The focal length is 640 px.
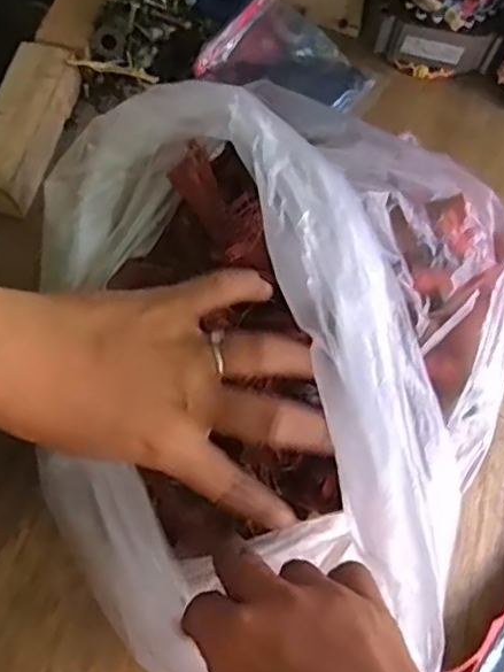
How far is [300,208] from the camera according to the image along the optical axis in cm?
26.3

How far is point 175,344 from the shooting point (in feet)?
0.923

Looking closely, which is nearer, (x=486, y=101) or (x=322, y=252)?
(x=322, y=252)

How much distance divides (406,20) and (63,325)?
34.8 centimetres

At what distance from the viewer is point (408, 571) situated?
10.51 inches

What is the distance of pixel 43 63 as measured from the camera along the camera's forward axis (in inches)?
17.84

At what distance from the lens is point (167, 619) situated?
311 millimetres

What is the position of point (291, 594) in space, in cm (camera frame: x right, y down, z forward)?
(1.6, 10.2, 26.2)

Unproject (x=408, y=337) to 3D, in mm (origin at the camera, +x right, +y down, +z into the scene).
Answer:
(67, 0, 276)

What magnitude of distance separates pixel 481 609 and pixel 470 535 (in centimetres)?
3.9

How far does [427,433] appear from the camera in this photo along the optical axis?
275 mm

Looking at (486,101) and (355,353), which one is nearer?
(355,353)

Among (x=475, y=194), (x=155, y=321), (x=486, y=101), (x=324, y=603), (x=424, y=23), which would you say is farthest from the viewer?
(x=486, y=101)

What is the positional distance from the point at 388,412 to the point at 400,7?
1.095 ft

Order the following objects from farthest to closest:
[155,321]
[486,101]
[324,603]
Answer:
[486,101] → [155,321] → [324,603]

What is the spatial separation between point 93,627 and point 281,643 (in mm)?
167

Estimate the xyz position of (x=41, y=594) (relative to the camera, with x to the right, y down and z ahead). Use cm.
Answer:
(-11.6, 14.3, 37.1)

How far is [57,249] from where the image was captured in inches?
13.13

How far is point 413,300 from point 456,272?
2.8 centimetres

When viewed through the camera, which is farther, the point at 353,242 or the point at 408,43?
the point at 408,43

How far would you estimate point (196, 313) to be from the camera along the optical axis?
287 millimetres

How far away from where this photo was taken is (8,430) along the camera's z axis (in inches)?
10.46

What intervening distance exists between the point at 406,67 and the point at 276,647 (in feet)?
1.424
